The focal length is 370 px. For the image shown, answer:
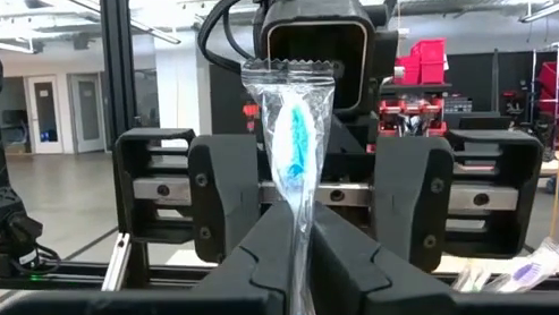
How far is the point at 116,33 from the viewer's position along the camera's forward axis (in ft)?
1.77

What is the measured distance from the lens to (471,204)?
158 millimetres

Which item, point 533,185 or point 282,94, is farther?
point 533,185

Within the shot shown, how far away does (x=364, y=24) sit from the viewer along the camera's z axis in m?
0.16

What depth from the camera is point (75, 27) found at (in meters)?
4.79

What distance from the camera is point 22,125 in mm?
4855

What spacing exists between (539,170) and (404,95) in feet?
6.78

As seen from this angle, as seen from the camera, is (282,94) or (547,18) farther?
(547,18)

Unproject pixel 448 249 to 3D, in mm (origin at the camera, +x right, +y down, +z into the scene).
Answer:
(75, 41, 167)

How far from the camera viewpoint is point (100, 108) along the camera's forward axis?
5.08 metres

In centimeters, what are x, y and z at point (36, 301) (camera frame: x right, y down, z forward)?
(-2.3, 1.4, 3.3)

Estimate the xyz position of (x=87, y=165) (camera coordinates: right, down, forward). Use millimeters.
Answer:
(-2720, 121, 5029)

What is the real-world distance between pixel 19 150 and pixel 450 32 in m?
6.03

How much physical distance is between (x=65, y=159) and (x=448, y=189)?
5.84 metres

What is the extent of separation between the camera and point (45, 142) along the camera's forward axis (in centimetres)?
492.1

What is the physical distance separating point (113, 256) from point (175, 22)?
16.292ft

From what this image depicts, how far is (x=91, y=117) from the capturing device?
5054 millimetres

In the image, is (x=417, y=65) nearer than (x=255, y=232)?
No

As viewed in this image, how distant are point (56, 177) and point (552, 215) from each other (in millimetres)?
5343

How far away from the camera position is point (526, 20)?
4.58 m

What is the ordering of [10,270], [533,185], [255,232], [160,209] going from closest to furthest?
[255,232] < [533,185] < [160,209] < [10,270]

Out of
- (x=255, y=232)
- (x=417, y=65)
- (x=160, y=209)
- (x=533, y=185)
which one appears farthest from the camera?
(x=417, y=65)

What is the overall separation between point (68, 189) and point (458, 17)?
5.29 metres
